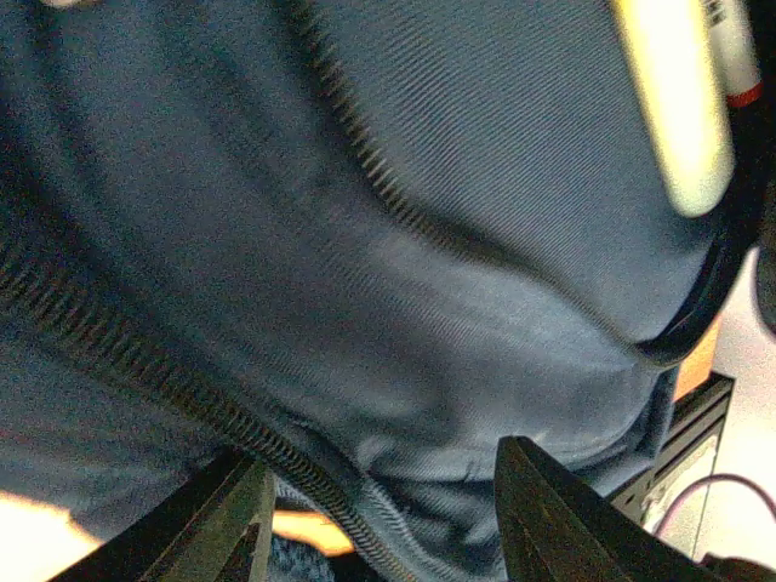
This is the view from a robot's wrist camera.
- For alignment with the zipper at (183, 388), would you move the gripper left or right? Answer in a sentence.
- To reach the zipper at (183, 388), the hand has to go left.
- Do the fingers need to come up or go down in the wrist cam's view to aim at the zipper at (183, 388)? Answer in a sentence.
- To line up on the zipper at (183, 388), the camera view shows the gripper should go up.
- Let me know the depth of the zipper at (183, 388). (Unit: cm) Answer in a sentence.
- From where the picture was taken, the zipper at (183, 388) is about 7.9cm away.
